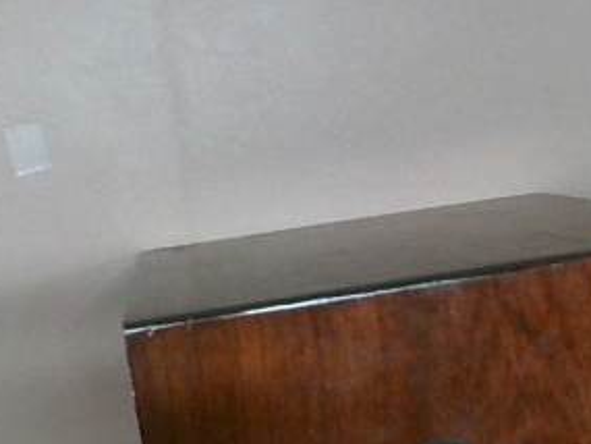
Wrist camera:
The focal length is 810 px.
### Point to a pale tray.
no pale tray visible

### The surface at x=575, y=362 — depth? A rough figure will do. Write numbers in words.
thirteen inches

### Tell me the distance from the viewpoint to the surface at x=536, y=384. A rough figure will do. Write numbers in words.
thirteen inches

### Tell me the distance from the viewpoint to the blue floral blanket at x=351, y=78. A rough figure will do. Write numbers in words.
no blue floral blanket visible

### Any box in view?
yep

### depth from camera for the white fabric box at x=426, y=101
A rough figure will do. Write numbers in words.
not in this picture

